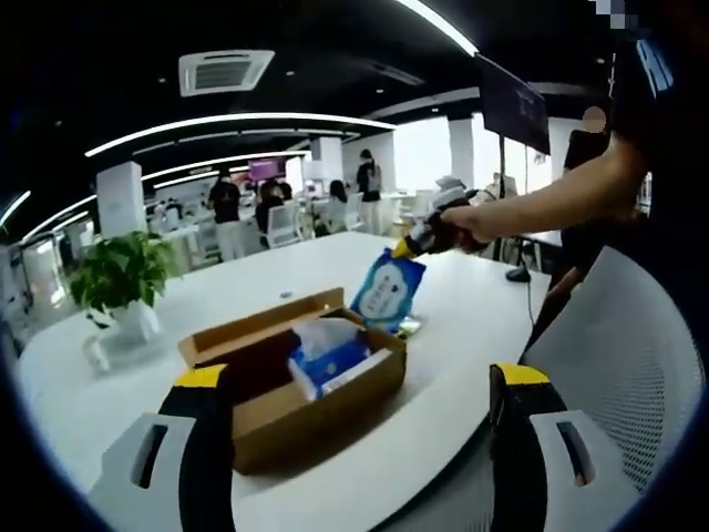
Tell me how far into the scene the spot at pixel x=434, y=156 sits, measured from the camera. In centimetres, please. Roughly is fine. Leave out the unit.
491
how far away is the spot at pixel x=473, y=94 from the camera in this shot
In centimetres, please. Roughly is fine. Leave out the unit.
311
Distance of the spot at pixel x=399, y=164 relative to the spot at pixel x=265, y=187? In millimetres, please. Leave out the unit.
3946
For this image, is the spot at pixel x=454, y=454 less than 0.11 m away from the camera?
no
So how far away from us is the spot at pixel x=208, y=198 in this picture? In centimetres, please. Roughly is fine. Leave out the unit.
237
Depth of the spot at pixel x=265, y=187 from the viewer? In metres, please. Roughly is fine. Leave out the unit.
2.78
